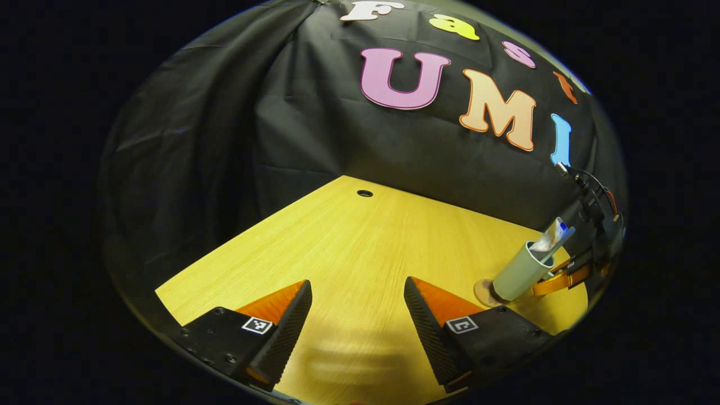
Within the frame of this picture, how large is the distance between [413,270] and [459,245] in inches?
7.44

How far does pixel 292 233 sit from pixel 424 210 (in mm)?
423

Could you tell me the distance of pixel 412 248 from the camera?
1.240 feet

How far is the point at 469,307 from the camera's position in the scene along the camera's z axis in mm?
83

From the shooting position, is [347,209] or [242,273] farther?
[347,209]

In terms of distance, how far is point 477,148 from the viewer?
51.5cm

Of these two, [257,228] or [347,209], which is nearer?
[257,228]

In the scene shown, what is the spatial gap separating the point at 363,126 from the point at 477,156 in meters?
0.434

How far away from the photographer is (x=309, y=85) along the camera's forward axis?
0.516 metres

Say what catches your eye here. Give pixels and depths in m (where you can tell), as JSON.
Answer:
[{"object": "round brown coaster", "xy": [483, 292], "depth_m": 0.262}, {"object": "cup", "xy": [517, 273]}, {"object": "yellow wooden table", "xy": [349, 253], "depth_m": 0.335}]

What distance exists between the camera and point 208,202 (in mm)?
473

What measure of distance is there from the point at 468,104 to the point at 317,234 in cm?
67.1

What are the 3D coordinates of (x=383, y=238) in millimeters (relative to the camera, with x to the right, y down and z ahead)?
(52, 76, 399)

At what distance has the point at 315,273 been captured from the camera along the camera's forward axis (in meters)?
0.272

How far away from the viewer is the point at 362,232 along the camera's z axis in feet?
1.340

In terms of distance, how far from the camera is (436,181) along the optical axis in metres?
0.627

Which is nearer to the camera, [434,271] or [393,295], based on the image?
[393,295]

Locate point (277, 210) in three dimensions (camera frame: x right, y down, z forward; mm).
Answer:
(-370, 6, 747)
